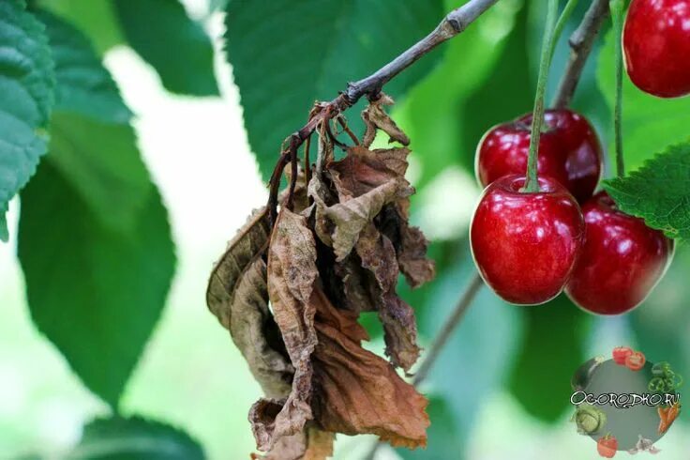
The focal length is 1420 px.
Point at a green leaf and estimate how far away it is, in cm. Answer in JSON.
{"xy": [94, 227], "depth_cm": 35.4}
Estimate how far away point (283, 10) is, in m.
0.310
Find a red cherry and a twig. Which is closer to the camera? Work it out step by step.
Red cherry: at (526, 238), depth ~ 24.8 cm
Twig: at (448, 329), depth ~ 33.4 cm
Compare the depths: 24.8 < 33.4
Closer: red cherry
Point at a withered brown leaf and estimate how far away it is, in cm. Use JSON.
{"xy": [292, 324], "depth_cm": 24.0}
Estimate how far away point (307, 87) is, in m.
0.306
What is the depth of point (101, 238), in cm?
35.3
